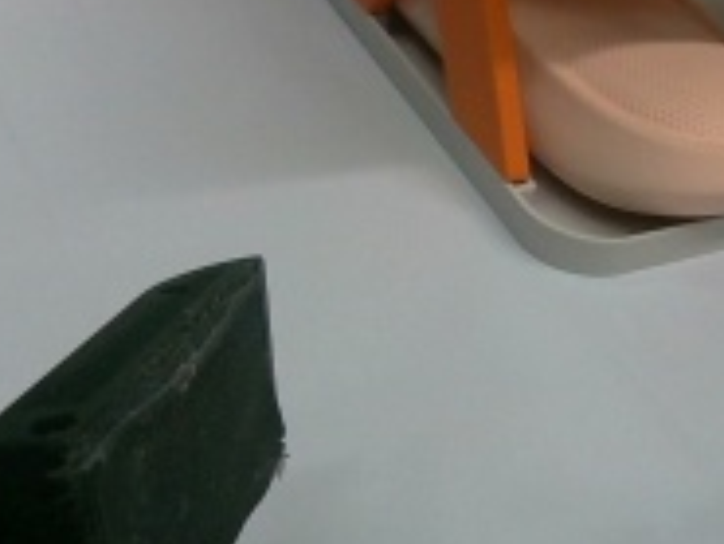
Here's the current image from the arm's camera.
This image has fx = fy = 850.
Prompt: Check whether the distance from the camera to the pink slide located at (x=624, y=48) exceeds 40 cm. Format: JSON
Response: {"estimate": false}

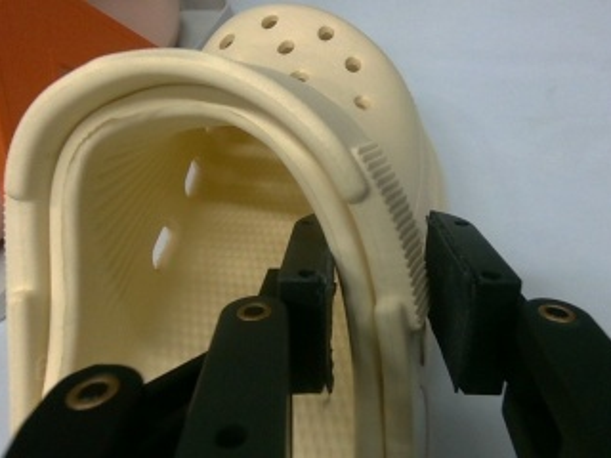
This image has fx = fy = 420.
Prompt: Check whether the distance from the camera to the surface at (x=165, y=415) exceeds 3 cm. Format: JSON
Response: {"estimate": true}

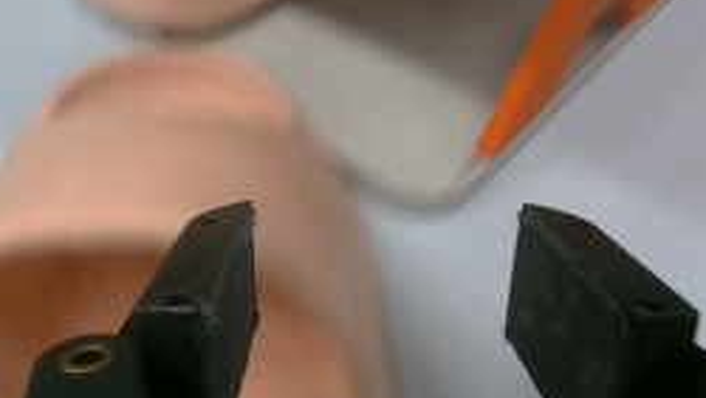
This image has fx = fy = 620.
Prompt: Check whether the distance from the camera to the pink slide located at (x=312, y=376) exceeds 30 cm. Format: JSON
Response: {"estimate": false}

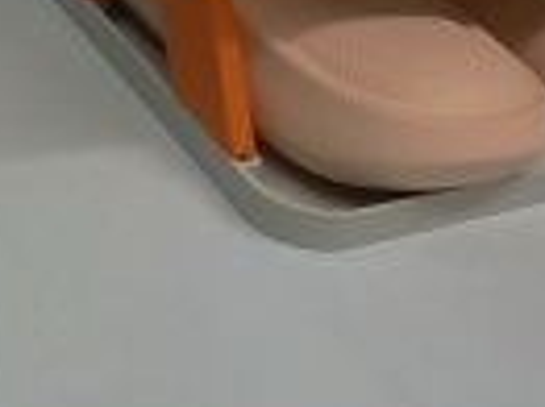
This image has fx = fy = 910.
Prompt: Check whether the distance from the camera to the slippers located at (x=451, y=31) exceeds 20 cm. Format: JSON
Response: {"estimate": true}

